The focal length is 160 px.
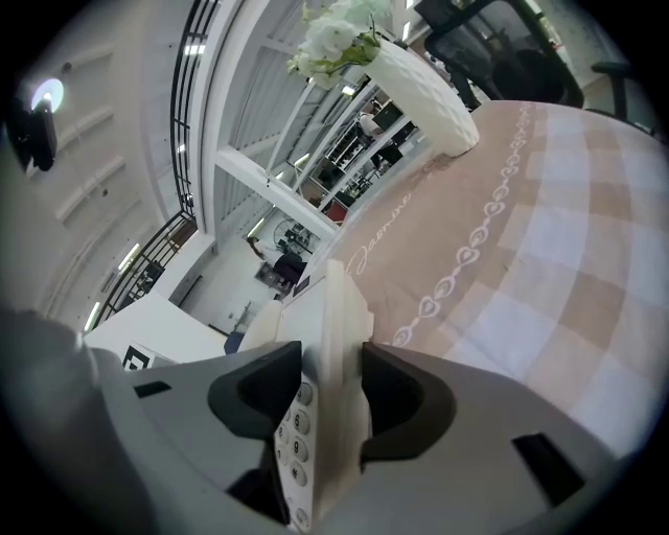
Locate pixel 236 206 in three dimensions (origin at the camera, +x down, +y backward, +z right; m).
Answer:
(-1.642, -3.806, -2.651)

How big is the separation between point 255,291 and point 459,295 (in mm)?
4965

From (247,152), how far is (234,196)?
4.111ft

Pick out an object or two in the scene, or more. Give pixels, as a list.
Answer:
- keypad (295, 440)
- vase (418, 90)

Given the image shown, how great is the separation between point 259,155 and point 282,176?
1.35 meters

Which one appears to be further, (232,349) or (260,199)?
(260,199)

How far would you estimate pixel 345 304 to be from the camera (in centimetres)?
10.6

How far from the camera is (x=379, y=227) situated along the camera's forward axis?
0.26m

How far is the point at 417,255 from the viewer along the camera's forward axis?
148 millimetres

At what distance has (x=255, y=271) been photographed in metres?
4.55

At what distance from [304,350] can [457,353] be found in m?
0.10

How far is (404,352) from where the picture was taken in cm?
7.8

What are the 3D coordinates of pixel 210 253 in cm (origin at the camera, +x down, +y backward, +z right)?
(-35.7, -383.6, -348.7)

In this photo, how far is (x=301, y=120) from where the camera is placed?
54.55 inches

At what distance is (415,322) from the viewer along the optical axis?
0.11 meters

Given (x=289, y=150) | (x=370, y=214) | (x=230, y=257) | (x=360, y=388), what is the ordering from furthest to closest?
1. (x=230, y=257)
2. (x=289, y=150)
3. (x=370, y=214)
4. (x=360, y=388)

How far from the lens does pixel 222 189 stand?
2387 millimetres
